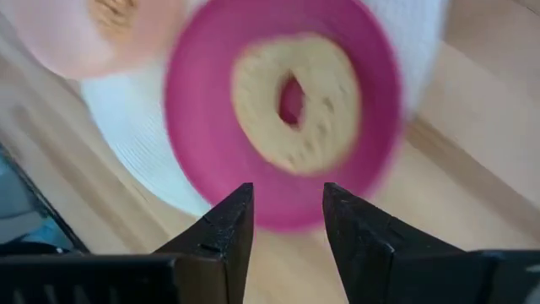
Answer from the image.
[INFO] distance between the surface at column 266, row 27 and the surface at column 378, row 198: 6.4 inches
[INFO] camera proximity the surface at column 299, row 230 vs the surface at column 139, row 62: the surface at column 299, row 230
[INFO] the surface at column 378, row 198 z distance from camera: 8.7 inches
[INFO] measured distance the surface at column 241, row 35 to the surface at column 197, row 167: 4.7 inches
